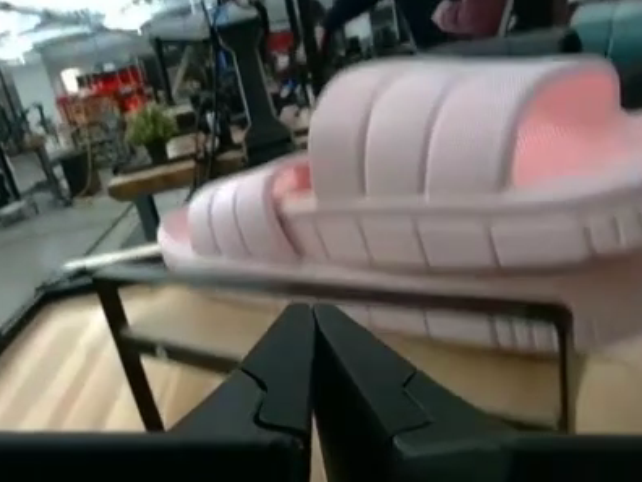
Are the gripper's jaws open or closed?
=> Closed, or nearly so.
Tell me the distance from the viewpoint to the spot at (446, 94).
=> 6.2 inches, roughly.
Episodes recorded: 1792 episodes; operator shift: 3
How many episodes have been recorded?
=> 1792 episodes
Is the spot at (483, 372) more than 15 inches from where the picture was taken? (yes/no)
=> No
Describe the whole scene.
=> A pair of pale pink slide sandals rests on a black metal rack above a light wooden surface, with a black gripper in the foreground. Behind them is a cluttered workshop-like room with a green plant, red items and bright ceiling lights. The image is somewhat blurry.
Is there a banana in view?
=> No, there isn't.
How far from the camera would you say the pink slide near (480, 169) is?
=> The pink slide near (480, 169) sits about 5.9 inches away.
